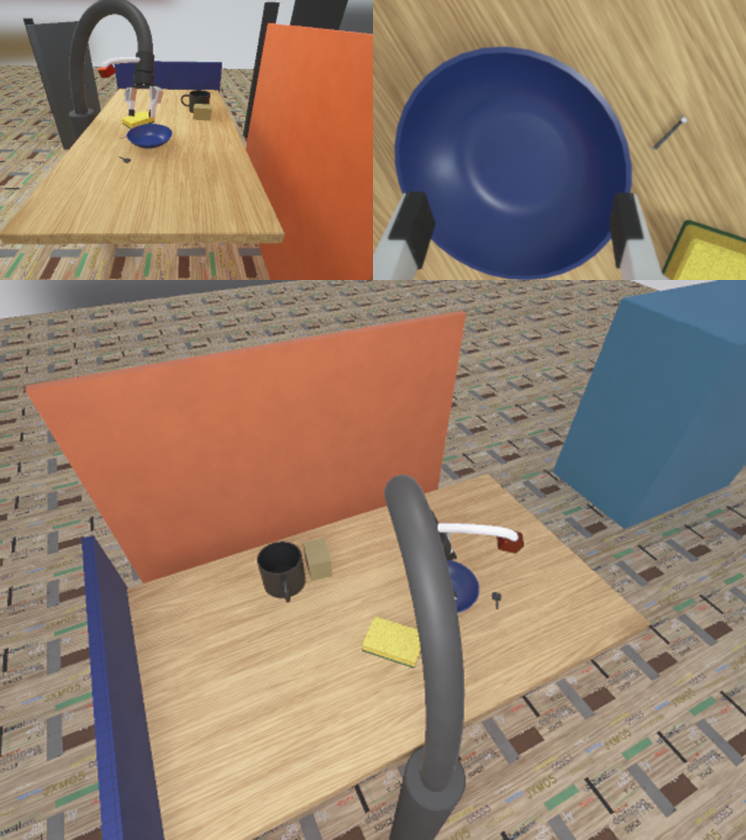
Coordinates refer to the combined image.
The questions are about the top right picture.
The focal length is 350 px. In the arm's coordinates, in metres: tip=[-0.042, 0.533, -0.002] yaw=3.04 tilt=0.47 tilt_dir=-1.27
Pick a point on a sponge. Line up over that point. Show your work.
Sponge: at (734, 275)
Spot straight below the gripper: (556, 152)
Gap right in the image: about 0.110 m
Gap up in the image: about -0.060 m
Image right, in the arm's axes = (cos(yaw), sin(yaw)) = (cos(3.04), sin(3.04)) = (-0.995, 0.101)
Image up, in the arm's axes = (-sin(yaw), cos(yaw)) = (-0.101, -0.995)
Move = gap right * image right + gap up * image up = 0.110 * (-0.995, 0.101) + (-0.060) * (-0.101, -0.995) = (-0.103, 0.071) m
New position = tip + move = (-0.042, 0.533) + (-0.103, 0.071) = (-0.145, 0.604) m
Distance to move = sqrt((-0.103)^2 + 0.071^2) = 0.125 m
Lined up already (within 0.02 m)? 0.125 >= 0.02, so no
